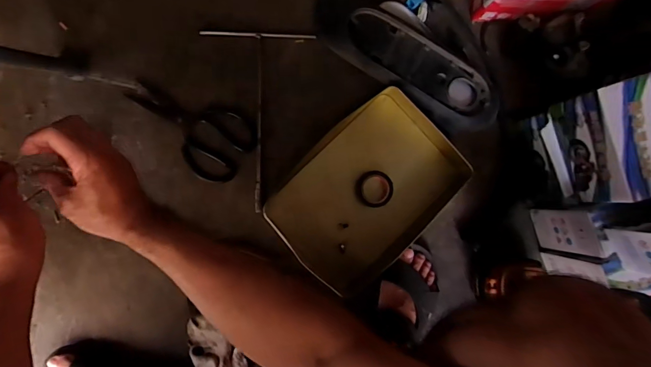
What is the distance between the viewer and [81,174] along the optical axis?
1.244ft

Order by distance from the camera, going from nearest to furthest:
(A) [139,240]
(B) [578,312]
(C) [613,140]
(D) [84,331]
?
(B) [578,312], (A) [139,240], (C) [613,140], (D) [84,331]

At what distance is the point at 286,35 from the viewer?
68.9 cm

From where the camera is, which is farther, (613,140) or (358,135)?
(358,135)

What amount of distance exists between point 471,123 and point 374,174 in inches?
7.47

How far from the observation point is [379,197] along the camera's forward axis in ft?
2.267

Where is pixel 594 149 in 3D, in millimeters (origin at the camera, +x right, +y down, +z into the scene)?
(397, -50, 574)

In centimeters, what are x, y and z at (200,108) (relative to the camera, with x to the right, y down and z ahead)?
(-21.4, -12.8, 66.5)

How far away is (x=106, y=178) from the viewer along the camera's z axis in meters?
0.390

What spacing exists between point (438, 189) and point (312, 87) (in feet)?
0.952

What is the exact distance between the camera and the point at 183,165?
66.1 centimetres

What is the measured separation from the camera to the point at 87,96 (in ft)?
2.127

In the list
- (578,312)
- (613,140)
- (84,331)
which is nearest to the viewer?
(578,312)

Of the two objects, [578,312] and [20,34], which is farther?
[20,34]

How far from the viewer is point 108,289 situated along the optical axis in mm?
640

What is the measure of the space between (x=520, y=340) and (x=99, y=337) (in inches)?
25.03

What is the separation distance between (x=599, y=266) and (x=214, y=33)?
0.737 metres

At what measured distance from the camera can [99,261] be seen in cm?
63.7

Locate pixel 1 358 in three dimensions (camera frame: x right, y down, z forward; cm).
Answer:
(-25.7, 13.9, 30.8)

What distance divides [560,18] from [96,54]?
80.6 centimetres

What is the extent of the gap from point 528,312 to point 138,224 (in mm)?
361

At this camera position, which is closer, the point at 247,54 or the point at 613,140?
the point at 613,140

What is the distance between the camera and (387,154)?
71.9cm
